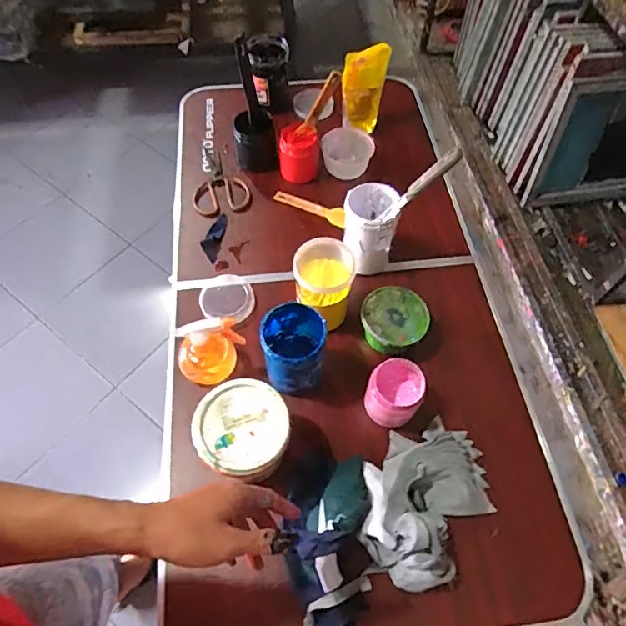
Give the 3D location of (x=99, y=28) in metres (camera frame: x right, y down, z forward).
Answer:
(-0.890, -1.190, 1.941)

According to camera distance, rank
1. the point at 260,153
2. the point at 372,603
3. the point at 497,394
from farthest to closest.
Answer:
the point at 260,153
the point at 497,394
the point at 372,603

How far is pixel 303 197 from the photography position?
1.04 m

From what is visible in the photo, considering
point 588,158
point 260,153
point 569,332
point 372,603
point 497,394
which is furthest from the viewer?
point 588,158

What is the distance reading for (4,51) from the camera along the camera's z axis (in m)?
1.85

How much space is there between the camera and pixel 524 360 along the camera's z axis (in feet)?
5.13

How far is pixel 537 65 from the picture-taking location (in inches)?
62.66

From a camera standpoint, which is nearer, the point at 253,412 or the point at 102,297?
the point at 253,412

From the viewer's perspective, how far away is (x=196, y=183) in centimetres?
103.0

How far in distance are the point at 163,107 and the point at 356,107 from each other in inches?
53.21

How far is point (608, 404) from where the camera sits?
1413 millimetres

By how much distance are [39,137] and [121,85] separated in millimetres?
423

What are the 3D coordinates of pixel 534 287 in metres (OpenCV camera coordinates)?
(0.749, -0.087, 1.588)

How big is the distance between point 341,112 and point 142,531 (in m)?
0.99

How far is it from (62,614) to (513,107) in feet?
6.44

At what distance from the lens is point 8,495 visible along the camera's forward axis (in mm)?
380

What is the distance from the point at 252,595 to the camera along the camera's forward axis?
676 millimetres

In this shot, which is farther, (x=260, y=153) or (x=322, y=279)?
(x=260, y=153)

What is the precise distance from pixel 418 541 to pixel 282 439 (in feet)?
0.71

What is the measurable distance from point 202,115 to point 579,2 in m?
1.21

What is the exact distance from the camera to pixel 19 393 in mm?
1519

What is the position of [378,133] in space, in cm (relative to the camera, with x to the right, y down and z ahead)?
(15.6, -43.0, 111.2)

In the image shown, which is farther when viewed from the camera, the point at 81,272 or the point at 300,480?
the point at 81,272
